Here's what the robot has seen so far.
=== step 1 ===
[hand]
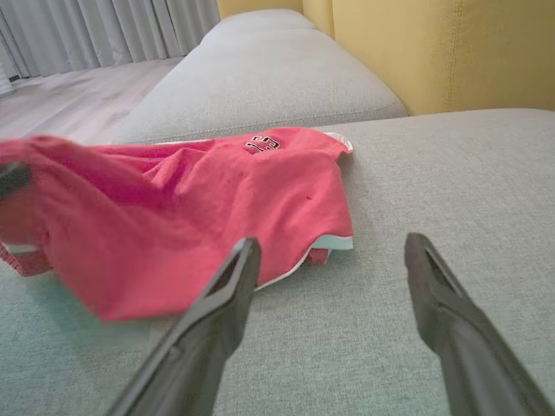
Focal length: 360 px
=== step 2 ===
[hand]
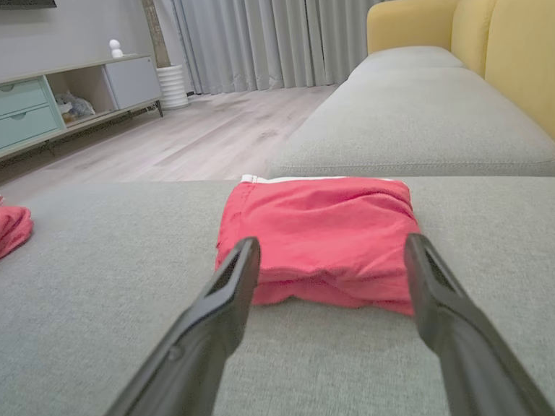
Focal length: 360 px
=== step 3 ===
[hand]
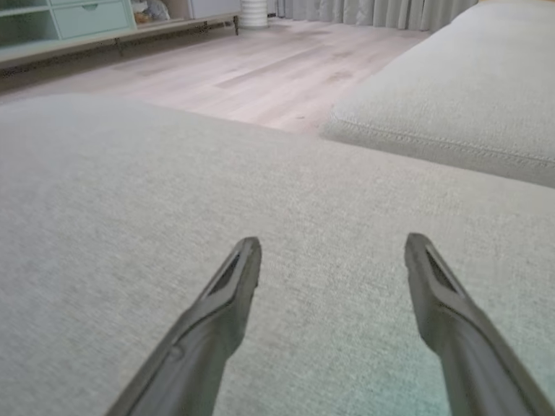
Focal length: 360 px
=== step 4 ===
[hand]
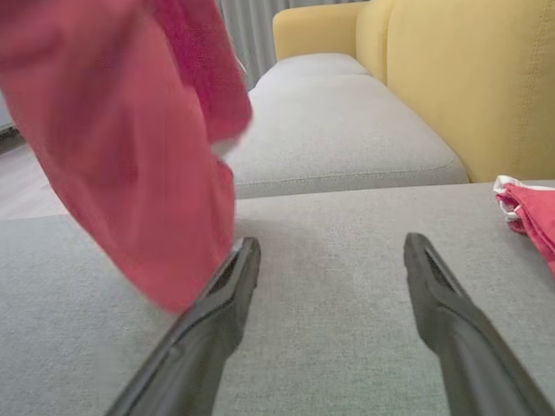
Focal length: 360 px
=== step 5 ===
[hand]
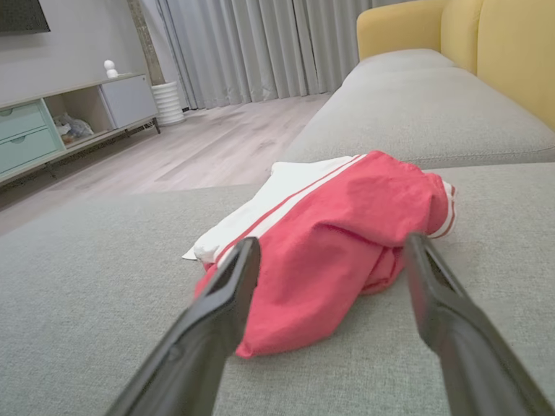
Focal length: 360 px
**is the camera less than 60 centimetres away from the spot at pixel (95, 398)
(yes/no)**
yes

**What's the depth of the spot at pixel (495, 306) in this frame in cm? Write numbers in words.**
twenty-one centimetres

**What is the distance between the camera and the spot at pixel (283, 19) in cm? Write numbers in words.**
three hundred fifty-four centimetres

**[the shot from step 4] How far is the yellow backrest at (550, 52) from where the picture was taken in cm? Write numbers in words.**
forty-three centimetres

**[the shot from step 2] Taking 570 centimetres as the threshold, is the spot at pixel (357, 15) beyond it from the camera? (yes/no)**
no

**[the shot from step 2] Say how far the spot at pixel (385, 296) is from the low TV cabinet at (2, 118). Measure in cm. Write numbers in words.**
two hundred forty-one centimetres

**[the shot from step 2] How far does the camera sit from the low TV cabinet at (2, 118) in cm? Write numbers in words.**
two hundred four centimetres

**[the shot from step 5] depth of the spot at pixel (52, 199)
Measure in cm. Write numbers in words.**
two hundred seven centimetres

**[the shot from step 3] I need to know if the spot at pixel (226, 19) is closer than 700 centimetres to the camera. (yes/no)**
yes

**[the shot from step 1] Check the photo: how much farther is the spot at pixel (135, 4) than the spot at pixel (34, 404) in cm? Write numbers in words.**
three hundred fifteen centimetres

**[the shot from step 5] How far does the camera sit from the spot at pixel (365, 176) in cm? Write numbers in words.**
twenty-six centimetres

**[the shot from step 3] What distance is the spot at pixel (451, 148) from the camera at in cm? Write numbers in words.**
forty-one centimetres

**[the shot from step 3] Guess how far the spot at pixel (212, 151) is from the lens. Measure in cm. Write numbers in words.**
thirty centimetres

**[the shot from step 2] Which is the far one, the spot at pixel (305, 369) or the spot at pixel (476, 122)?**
the spot at pixel (476, 122)

